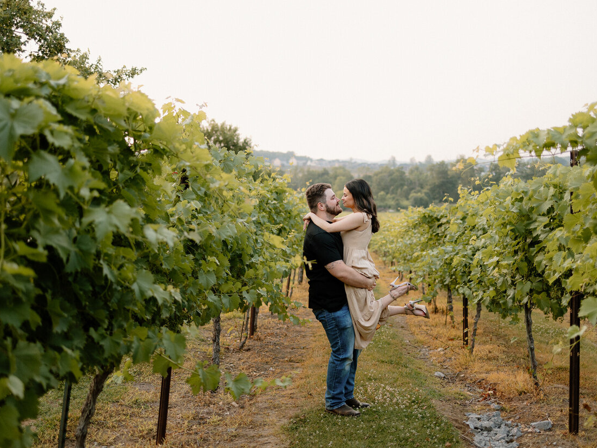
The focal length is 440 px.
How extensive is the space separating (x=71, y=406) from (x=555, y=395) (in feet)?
16.5

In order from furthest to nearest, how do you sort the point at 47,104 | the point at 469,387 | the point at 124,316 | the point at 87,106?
the point at 469,387 → the point at 124,316 → the point at 87,106 → the point at 47,104

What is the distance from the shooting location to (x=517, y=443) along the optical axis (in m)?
3.71

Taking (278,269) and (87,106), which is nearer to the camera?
(87,106)

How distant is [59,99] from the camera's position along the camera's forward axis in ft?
4.98

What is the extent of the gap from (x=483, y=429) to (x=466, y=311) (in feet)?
11.2

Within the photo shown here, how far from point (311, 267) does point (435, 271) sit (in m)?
5.31

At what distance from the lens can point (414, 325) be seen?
9.32 m

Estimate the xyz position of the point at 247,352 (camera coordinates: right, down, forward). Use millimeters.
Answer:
(-799, 2016, 6983)

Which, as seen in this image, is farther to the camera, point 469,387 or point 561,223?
point 469,387

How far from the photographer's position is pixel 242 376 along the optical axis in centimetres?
196

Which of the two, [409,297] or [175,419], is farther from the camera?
[409,297]

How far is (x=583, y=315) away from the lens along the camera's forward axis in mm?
2212

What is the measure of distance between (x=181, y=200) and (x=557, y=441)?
3.56 metres

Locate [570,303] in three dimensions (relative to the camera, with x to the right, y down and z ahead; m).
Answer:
(2.39, 0.69, 3.86)

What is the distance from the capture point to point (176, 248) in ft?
7.80

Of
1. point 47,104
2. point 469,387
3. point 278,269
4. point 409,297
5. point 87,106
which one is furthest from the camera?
point 409,297

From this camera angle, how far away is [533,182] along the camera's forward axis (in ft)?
14.0

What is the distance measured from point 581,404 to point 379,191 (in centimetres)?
6714

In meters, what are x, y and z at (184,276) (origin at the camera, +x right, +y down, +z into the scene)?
(-0.67, 0.31, 2.63)

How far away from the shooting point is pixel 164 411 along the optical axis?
364cm

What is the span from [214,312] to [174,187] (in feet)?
2.89

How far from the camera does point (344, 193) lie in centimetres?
416
